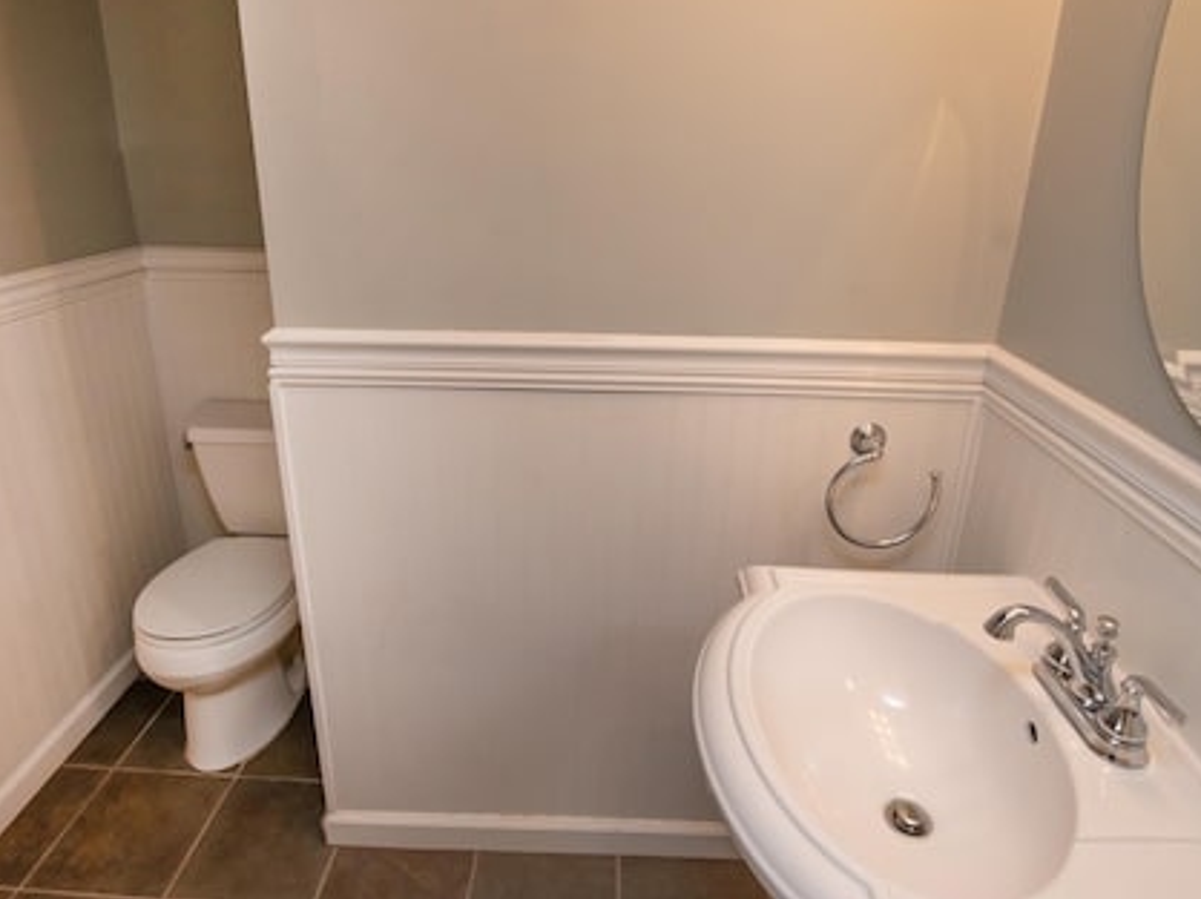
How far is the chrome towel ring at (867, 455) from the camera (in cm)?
118.8
